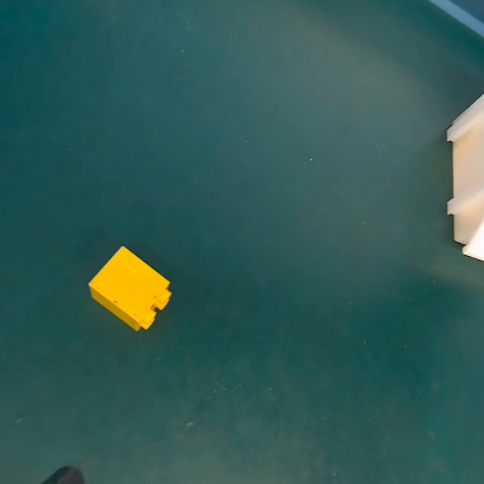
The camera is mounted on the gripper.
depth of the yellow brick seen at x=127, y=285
0.251 m.
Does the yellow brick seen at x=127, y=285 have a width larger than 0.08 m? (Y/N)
N.
